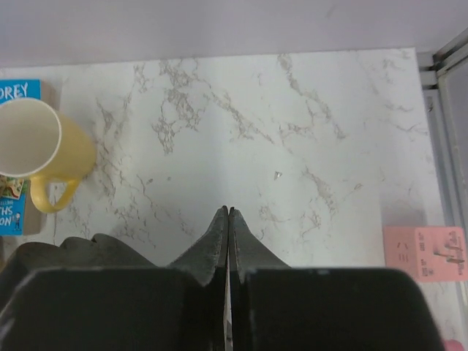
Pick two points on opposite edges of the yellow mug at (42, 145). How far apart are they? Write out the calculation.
Actual span ≈ 7.8 cm
Opposite edges: (13, 177), (68, 118)
Span in the image = sqrt((68 - 13)^2 + (177 - 118)^2) = 81 px
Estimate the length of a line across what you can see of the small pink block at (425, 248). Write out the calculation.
Actual span ≈ 6.0 cm
Opposite edges: (425, 227), (425, 281)
Span in the image = 281 - 227 = 54 px
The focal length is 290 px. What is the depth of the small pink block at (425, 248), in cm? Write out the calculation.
Depth = focal length * actual span / span in the image = 290 * 6.0 / 54 = 32.2 cm
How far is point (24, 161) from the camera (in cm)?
30.3
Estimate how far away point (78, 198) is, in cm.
37.3
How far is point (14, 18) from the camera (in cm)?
30.9
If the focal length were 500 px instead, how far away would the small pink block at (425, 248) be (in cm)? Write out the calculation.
Depth = focal length * actual span / span in the image = 500 * 6.0 / 54 = 55.6 cm
